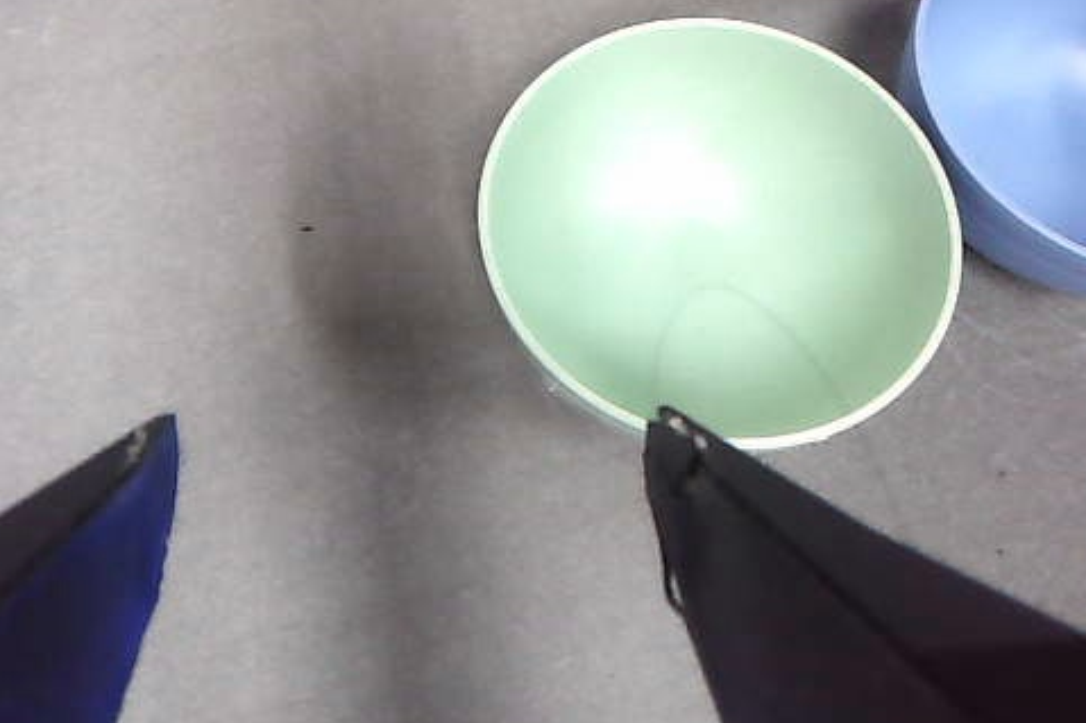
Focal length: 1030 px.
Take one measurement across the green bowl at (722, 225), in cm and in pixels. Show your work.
Actual size ~ 14.7 cm
Opposite edges: (479, 189), (960, 273)
Size in the image = sqrt((960 - 479)**2 + (273 - 189)**2) = 488 px
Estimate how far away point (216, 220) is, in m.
0.424
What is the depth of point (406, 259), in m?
0.413
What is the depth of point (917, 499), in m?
0.364
